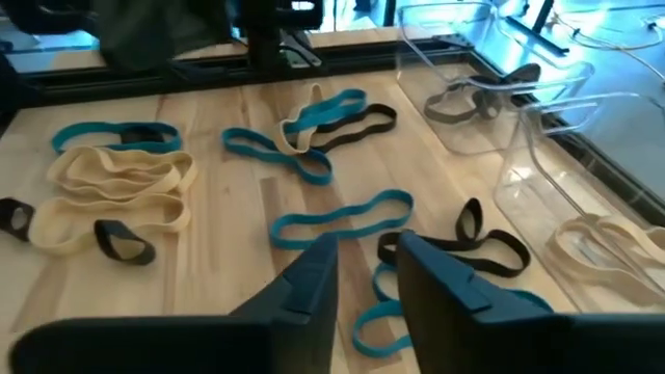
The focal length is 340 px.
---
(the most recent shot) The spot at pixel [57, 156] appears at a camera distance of 411 mm.
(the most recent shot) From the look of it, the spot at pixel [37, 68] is 519 mm from the camera.
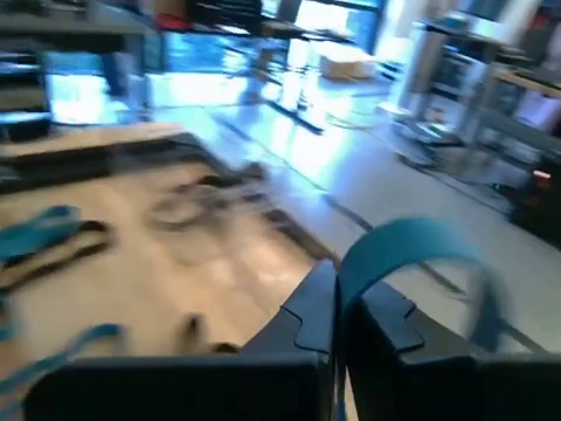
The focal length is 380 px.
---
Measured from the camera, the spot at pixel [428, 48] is 3669 mm away.
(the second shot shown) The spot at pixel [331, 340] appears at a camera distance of 63 mm.
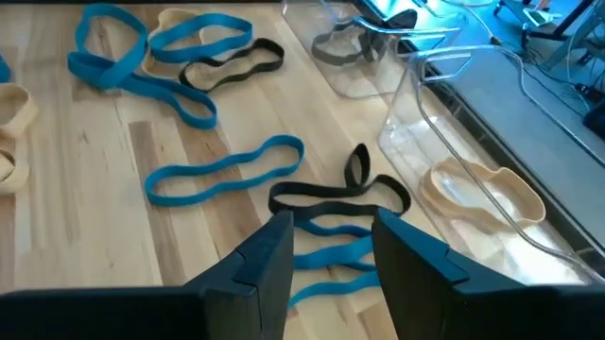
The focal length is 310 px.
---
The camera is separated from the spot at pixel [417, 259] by 70 mm.
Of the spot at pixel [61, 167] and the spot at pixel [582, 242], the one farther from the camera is the spot at pixel [582, 242].
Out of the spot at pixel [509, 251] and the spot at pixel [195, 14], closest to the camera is the spot at pixel [509, 251].
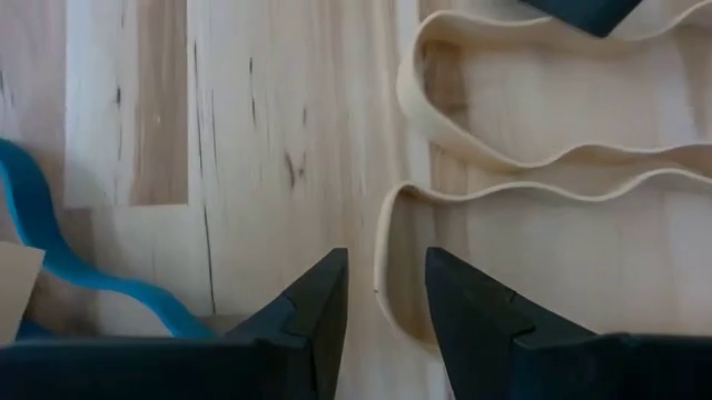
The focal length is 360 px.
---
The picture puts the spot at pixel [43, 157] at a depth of 126 mm.
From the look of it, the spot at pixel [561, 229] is 131 mm from the camera.
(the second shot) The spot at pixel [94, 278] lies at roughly 433 mm from the camera.
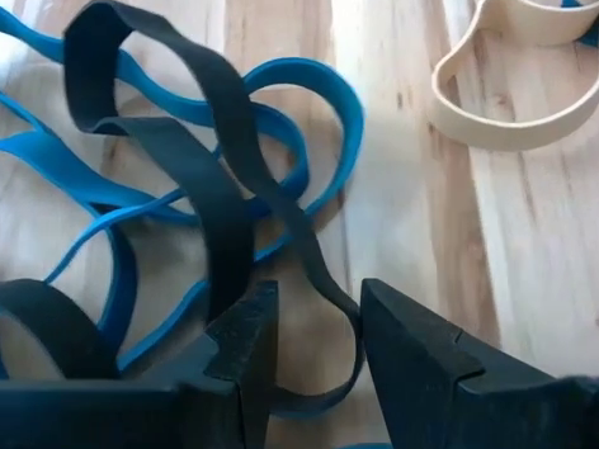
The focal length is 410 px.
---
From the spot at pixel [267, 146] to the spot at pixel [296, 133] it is 13 mm.
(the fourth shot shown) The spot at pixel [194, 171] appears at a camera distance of 128 mm.
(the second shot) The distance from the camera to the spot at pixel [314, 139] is 3206 mm.
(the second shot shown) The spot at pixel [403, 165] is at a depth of 3056 mm.
